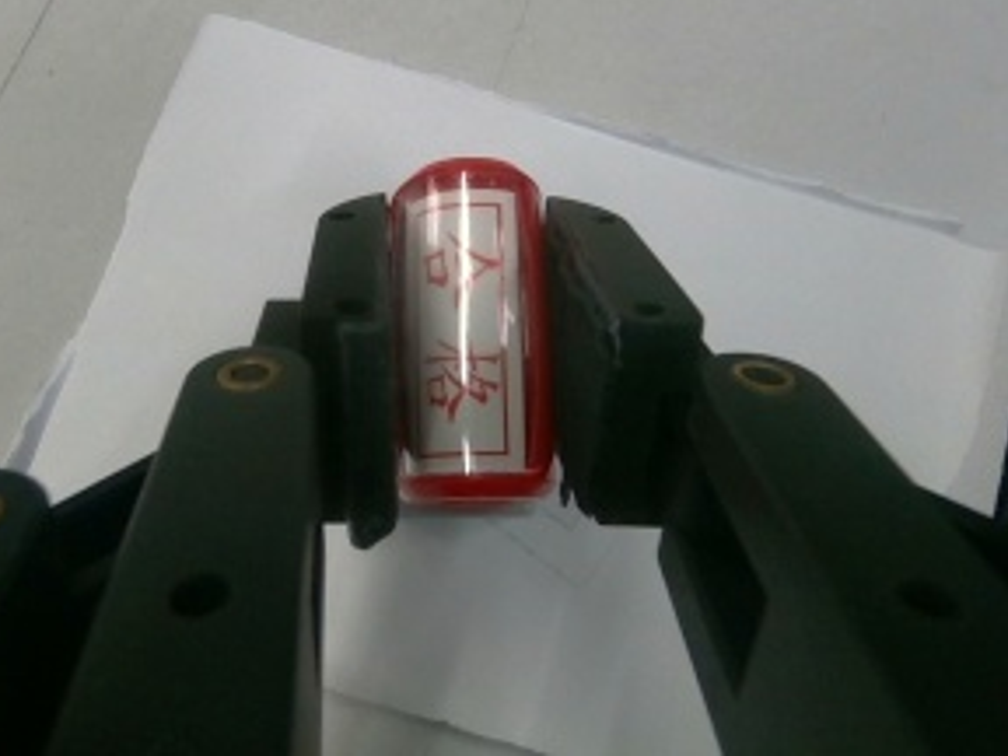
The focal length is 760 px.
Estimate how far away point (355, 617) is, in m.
0.126
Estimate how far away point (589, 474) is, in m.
0.089
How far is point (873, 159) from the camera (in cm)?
14.7
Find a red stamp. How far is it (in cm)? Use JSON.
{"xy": [470, 337], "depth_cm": 10.3}
